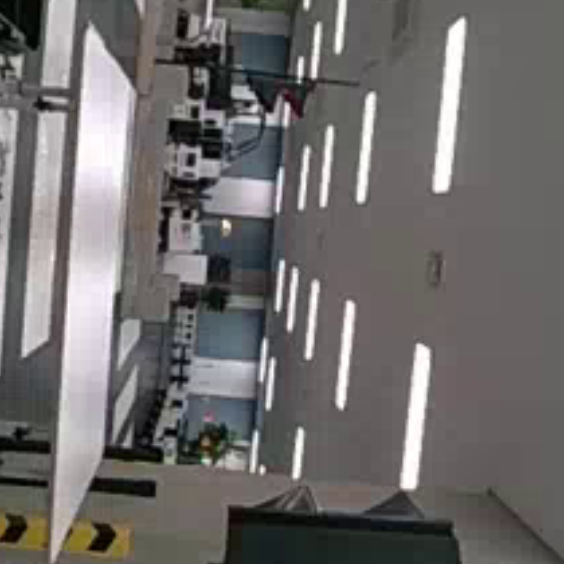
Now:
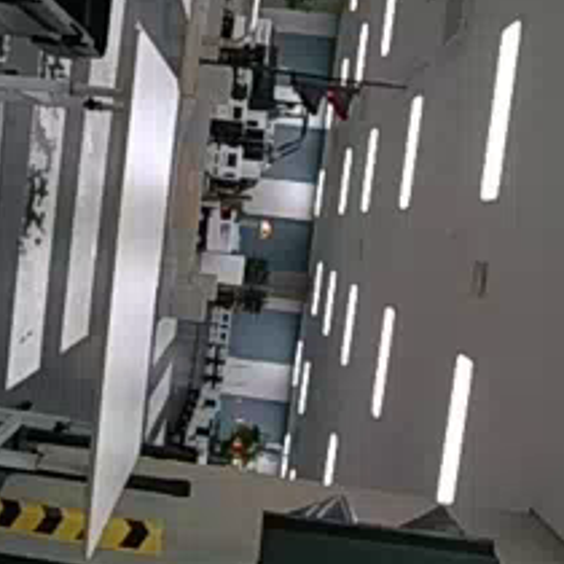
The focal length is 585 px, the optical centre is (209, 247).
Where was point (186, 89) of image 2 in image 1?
[142, 89]
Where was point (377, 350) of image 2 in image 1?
[339, 343]
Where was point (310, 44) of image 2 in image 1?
[265, 43]
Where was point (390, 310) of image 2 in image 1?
[350, 303]
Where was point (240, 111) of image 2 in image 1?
[197, 110]
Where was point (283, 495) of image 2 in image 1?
[249, 489]
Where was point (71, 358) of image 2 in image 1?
[32, 364]
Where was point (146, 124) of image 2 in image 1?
[96, 124]
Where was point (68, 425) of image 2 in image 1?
[28, 431]
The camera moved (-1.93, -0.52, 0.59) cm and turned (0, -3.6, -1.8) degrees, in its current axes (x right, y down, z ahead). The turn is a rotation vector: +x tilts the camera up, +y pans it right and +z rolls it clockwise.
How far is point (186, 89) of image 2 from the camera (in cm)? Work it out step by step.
Match in image 1: (142, 89)
Lens distortion: small
Corrected for the turn = (142, 89) rotated by (0, 3.6, 1.8) degrees = (184, 88)
Disparity in x = 184 − 186 = -2 px, too small to triangulate
Depth by eye ≈ 656.5 cm
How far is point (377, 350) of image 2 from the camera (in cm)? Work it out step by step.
Match in image 1: (339, 343)
Lens distortion: small
Corrected for the turn = (339, 343) rotated by (0, 3.6, 1.8) degrees = (375, 349)
Disparity in x = 375 − 377 = -2 px, too small to triangulate
Depth by eye ≈ 711.6 cm
